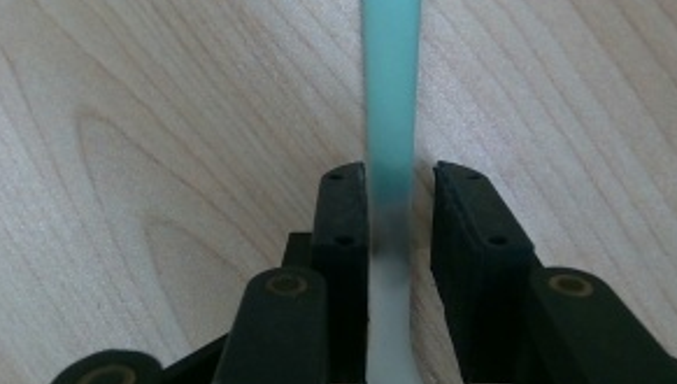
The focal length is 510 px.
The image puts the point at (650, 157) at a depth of 4.4 inches.
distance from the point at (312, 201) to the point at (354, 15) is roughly 1.7 inches
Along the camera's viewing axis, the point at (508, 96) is 4.4 inches out.
